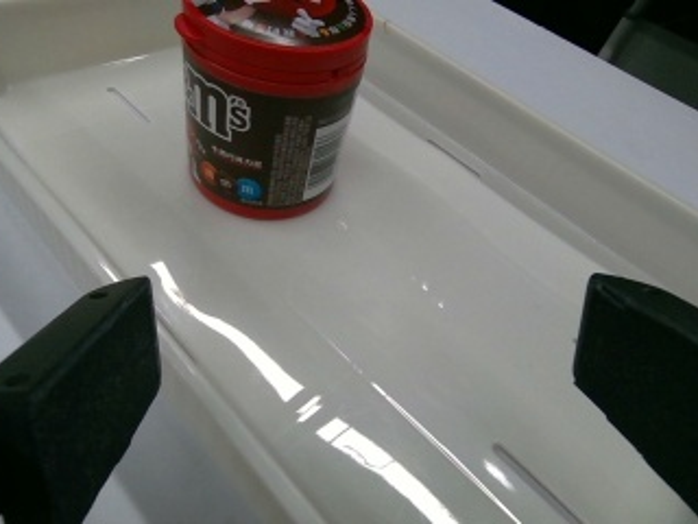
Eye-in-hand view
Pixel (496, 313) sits 0.201 m from the camera.
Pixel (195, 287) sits 0.172 m from the camera.
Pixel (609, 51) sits 1.537 m from the camera.
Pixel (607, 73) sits 0.403 m from the camera.
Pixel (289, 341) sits 0.168 m from the camera.
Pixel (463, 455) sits 0.159 m from the camera.
